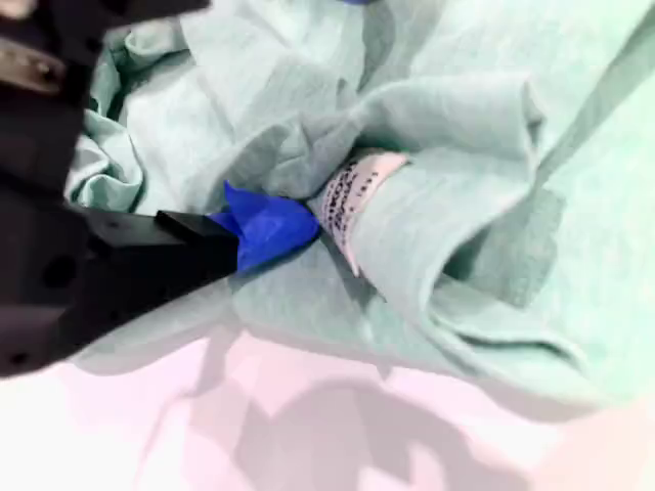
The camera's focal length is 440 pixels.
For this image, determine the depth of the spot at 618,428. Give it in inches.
3.5 in
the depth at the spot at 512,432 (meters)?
0.100 m
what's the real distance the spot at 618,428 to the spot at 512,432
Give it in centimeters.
2.1 cm
